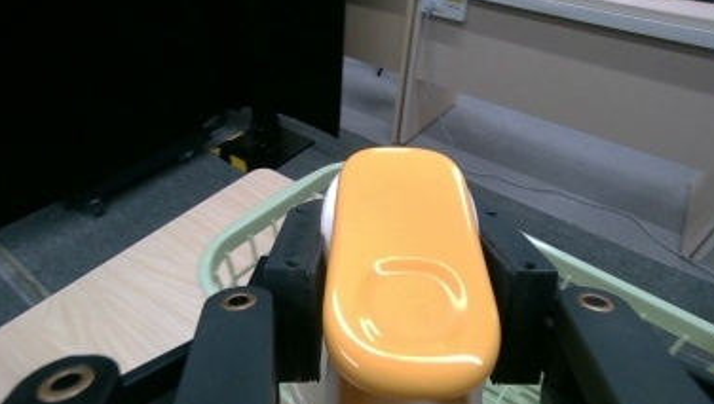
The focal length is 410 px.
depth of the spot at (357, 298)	0.07 m
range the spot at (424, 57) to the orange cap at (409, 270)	1.65 m
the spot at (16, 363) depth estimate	0.41 m
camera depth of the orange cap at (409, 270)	0.07 m
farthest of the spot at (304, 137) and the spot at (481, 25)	The spot at (304, 137)
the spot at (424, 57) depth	1.60 m
